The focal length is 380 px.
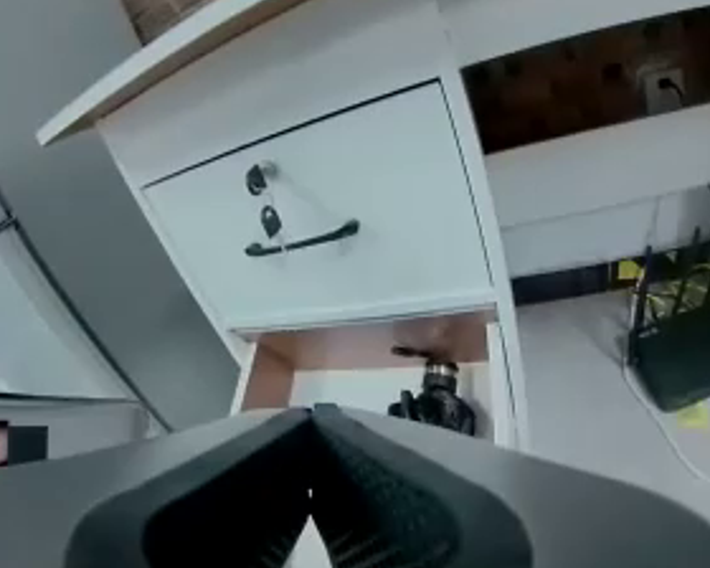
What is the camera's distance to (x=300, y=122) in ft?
0.857

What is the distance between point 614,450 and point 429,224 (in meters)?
0.576

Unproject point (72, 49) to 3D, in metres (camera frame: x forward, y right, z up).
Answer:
(0.526, -0.538, 0.433)

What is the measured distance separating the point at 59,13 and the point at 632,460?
50.91 inches

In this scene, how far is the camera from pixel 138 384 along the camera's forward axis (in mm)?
643

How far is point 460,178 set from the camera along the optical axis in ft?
0.870

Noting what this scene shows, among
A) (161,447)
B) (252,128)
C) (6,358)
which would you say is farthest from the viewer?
(6,358)

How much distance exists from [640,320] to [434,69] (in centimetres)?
72.0

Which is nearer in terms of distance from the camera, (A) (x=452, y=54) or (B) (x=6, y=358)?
(A) (x=452, y=54)

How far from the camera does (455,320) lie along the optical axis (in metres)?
0.359

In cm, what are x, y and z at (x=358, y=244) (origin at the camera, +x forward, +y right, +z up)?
(31.9, 0.3, 3.2)

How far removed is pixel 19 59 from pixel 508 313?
79.8cm

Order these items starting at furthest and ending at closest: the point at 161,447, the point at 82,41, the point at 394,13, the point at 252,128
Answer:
the point at 82,41 > the point at 252,128 > the point at 394,13 > the point at 161,447

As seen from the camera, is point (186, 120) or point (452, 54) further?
point (186, 120)

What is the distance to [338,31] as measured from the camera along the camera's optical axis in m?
0.214

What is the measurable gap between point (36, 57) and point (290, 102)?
1.970 ft

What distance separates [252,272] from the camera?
37.0cm

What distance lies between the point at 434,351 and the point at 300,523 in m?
0.331

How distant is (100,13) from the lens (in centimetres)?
58.2

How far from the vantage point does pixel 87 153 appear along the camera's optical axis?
571 millimetres

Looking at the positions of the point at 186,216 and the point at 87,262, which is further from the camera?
the point at 87,262

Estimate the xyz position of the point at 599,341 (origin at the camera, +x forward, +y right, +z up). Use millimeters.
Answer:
(750, 508, -131)

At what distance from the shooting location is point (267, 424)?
0.331 feet
